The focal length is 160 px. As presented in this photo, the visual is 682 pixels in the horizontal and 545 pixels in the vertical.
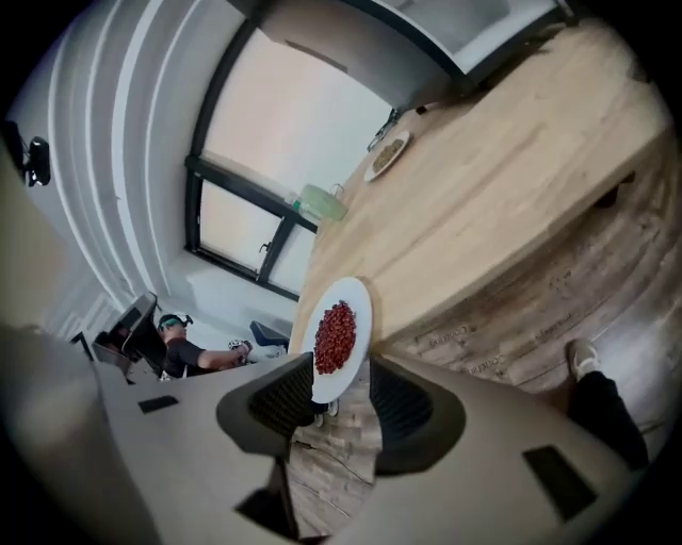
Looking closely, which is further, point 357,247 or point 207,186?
point 207,186

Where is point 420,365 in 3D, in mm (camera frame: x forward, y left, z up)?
(84, -48, -55)

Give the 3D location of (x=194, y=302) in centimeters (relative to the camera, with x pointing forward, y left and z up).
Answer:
(147.2, 167.6, -32.2)

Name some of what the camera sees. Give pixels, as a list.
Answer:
- white plate (360, 302)

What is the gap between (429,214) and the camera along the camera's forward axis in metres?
0.143

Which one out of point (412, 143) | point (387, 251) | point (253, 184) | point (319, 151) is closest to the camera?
point (387, 251)

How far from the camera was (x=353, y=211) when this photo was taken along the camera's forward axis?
1.180 ft

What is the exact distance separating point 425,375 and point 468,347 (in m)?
0.764

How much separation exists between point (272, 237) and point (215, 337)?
1.566 metres

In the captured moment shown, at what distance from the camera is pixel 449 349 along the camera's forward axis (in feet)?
2.072

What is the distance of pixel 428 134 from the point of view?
20.7 centimetres

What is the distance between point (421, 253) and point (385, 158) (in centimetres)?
30.0

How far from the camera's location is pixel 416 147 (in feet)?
0.749

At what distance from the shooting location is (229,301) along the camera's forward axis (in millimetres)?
1400

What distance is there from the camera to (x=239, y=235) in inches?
48.66

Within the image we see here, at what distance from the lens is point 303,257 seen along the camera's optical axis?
53.89 inches

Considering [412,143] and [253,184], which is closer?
[412,143]

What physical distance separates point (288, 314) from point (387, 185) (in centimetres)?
160.1
